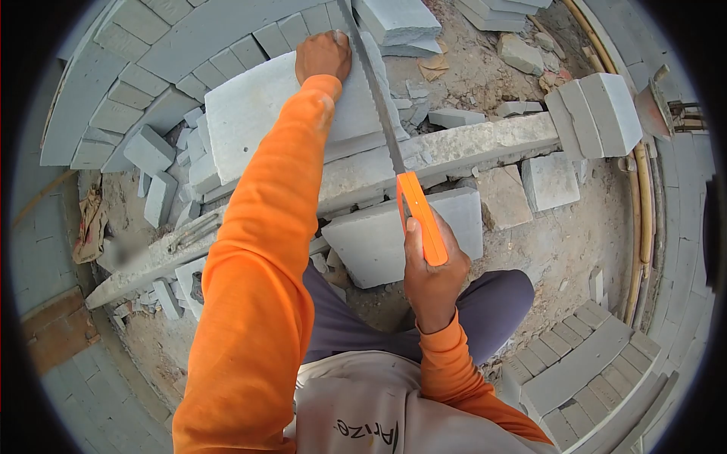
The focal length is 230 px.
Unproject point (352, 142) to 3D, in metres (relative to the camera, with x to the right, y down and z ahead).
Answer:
(-0.029, -0.186, 0.451)

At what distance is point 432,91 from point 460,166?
0.950 feet

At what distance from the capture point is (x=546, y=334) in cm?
77.9

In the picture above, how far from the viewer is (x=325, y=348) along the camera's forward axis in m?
0.43

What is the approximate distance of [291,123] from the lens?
0.22 meters

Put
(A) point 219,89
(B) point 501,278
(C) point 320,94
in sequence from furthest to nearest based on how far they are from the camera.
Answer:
1. (B) point 501,278
2. (A) point 219,89
3. (C) point 320,94

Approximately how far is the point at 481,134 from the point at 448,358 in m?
0.46

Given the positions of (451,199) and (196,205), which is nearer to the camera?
(451,199)

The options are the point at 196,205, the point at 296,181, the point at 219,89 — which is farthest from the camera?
the point at 196,205

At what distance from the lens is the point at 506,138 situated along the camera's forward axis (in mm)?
452

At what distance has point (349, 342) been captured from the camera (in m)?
0.44

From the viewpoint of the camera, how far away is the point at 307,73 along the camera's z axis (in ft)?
0.93

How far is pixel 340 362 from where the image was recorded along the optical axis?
433 mm

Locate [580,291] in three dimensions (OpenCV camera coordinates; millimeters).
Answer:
(1065, 290, 762)

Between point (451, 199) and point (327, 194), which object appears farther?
point (451, 199)

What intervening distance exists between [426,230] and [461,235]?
0.39 meters

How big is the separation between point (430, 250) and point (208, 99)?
0.47 meters

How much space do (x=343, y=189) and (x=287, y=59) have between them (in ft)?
0.93

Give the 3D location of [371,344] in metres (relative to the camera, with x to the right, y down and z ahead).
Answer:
(0.011, 0.240, 0.460)

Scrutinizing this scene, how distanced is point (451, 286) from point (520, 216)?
576 mm

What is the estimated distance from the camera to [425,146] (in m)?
0.46

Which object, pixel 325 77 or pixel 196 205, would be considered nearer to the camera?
pixel 325 77

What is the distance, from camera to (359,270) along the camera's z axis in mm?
614
